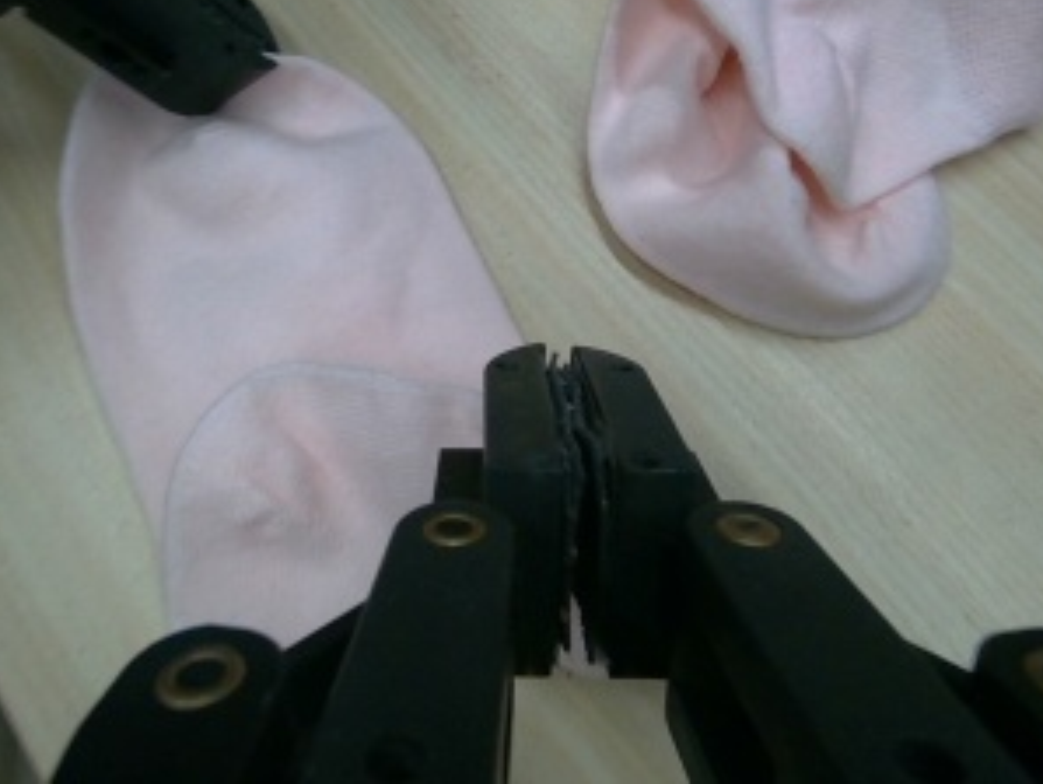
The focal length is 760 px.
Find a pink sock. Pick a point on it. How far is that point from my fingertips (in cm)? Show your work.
Where the fingertips would meet: pixel (552, 408), depth ≈ 11.2 cm
Pink sock: pixel (817, 68), depth ≈ 13.8 cm
Forward = object depth - fingertip depth = 13.8 - 11.2 = 2.6 cm
Right of the fingertips ≈ 5.0 cm
Down from the fingertips ≈ -6.0 cm
Distance = sqrt(forward^2 + right^2 + down^2) = sqrt(2.6^2 + 5.0^2 + (-6.0)^2) = 8.2 cm
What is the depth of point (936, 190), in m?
0.151
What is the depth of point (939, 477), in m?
0.141
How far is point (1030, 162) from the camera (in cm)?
15.8
